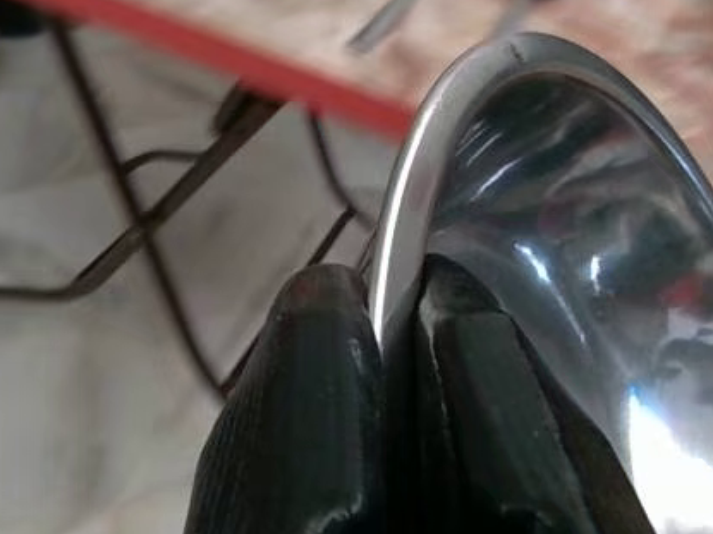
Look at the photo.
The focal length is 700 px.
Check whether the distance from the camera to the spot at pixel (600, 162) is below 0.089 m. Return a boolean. false
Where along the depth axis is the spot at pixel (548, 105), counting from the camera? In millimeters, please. 153
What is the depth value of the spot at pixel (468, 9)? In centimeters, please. 35.6
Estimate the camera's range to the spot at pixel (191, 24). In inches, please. 11.2
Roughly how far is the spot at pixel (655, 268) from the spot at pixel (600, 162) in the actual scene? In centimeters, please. 4.0
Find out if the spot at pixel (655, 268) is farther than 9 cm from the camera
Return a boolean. true
